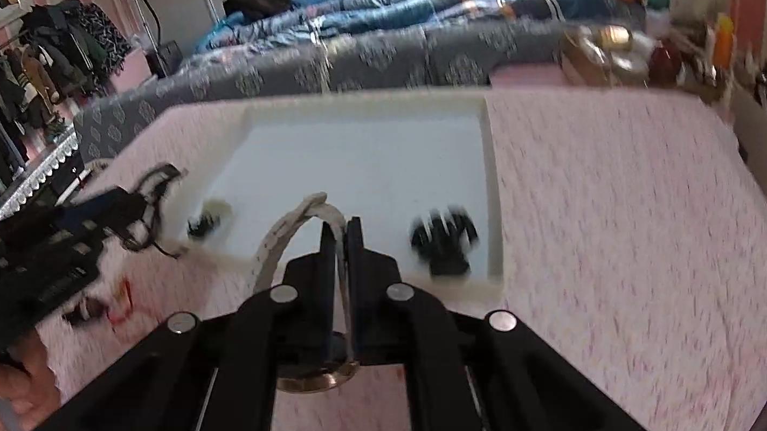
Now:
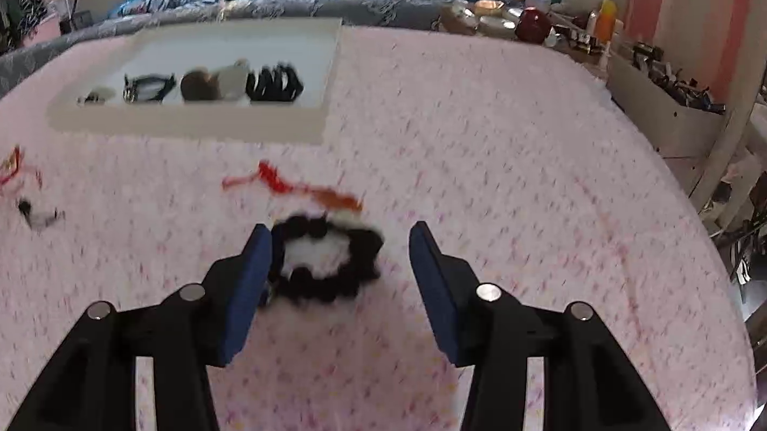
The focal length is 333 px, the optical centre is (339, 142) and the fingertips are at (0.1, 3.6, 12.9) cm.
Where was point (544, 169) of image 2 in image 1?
[696, 298]
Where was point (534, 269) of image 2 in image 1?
[668, 422]
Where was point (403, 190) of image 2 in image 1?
[579, 357]
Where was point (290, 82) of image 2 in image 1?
[469, 237]
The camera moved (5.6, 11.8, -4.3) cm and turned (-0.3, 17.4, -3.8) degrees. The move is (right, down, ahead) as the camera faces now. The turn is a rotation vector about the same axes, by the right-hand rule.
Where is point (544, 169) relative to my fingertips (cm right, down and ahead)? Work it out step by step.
In image 1: (696, 298)
Lens distortion: too large to triangulate
Estimated depth ~ 24.0 cm
Right of the camera ~ 17.2 cm
Down from the camera ~ 2.2 cm
From the fingertips = (right, down, depth) - fingertips = (17.2, 2.2, 24.0) - (0.1, 3.6, 12.9) = (17.1, -1.4, 11.1) cm
Between the fingers? no
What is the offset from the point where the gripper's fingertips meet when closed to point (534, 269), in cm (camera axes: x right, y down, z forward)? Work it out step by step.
In image 1: (668, 422)
Lens distortion: too large to triangulate
Estimated depth ~ 16.6 cm
Right of the camera ~ 11.9 cm
Down from the camera ~ 7.7 cm
From the fingertips = (right, down, depth) - fingertips = (11.9, 7.7, 16.6) - (0.1, 3.6, 12.9) = (11.8, 4.1, 3.7) cm
Between the fingers? no
